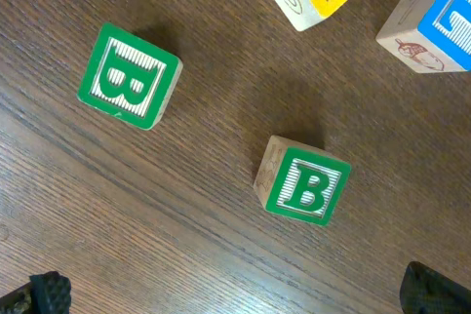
In a photo editor, should I drag the wooden cube @ column 306, row 16 right or left to bring it horizontally closer to the block @ column 133, row 69? Answer: left
Compared with the right side of the image, does the left side show more or less of the block @ column 133, row 69? Answer: more
